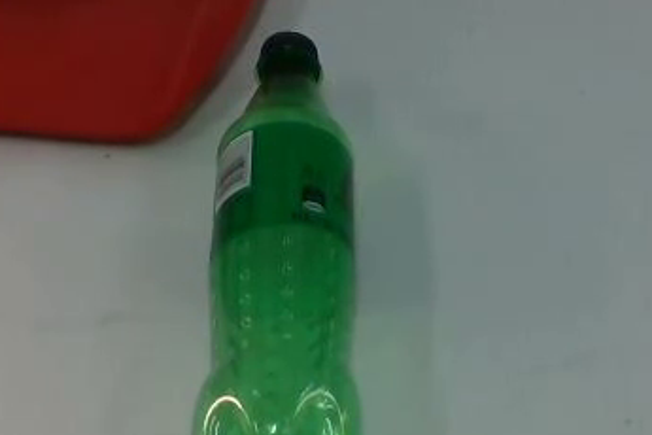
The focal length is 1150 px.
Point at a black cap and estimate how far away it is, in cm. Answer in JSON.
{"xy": [288, 53], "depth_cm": 54.6}
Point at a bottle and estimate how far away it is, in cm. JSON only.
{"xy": [276, 420], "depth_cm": 40.7}
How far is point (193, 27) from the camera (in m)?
0.620
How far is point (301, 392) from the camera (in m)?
0.410
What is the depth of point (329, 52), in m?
0.613
